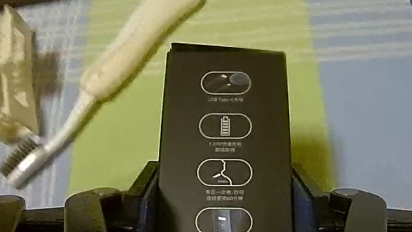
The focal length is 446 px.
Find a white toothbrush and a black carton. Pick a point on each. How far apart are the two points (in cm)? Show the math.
White toothbrush: at (130, 64), depth ~ 26.7 cm
Black carton: at (225, 165), depth ~ 12.0 cm
Gap across the image ~ 6.4 cm
Depth gap = 26.7 - 12.0 = 14.7 cm
Straight-line distance = sqrt(gap across the image**2 + depth gap**2) = sqrt(6.4**2 + 14.7**2) = 16.0 cm
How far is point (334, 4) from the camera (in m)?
0.289
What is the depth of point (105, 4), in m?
0.304
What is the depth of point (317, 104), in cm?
25.5
